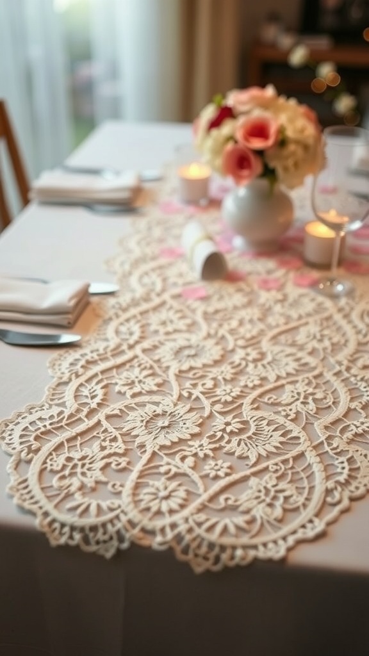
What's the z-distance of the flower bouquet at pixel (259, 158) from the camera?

1340 mm

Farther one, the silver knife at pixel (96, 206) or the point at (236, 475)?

the silver knife at pixel (96, 206)

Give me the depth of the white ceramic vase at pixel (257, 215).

1410 mm

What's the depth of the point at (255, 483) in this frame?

1050 mm

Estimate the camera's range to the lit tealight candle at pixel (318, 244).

1395 mm

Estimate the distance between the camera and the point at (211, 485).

1048 mm

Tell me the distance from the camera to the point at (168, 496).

1034 mm

